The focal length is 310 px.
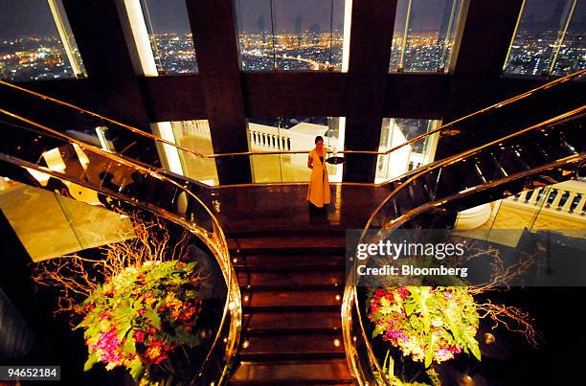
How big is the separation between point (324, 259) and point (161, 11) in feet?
21.1

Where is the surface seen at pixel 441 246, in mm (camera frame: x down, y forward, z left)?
(1057, 6031, -2935)

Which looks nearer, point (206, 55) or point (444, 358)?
point (444, 358)

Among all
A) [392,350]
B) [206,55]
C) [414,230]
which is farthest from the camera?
[206,55]

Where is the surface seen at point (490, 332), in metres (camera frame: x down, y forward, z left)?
(2.31, 5.05, -3.26)

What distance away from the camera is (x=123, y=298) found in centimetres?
313

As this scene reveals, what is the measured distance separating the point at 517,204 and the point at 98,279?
10.0m

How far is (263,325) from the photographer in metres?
4.42

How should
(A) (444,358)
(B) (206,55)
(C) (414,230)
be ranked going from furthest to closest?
1. (B) (206,55)
2. (C) (414,230)
3. (A) (444,358)

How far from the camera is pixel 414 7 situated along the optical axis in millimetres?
6430

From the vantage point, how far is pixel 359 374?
12.6 feet

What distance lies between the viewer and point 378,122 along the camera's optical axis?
6.86m

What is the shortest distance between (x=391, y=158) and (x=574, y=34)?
421 cm

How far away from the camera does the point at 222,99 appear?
6.90 metres

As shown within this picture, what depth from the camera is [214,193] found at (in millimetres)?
6477

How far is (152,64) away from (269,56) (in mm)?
2756

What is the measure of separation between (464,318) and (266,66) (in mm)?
6191

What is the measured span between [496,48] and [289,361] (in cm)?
666

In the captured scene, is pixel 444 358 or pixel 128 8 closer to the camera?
pixel 444 358

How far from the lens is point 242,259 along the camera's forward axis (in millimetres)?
5000

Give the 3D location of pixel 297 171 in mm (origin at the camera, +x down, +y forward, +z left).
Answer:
(-620, 9000, -127)

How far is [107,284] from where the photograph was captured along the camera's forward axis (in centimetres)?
326

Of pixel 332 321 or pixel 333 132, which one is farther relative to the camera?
pixel 333 132
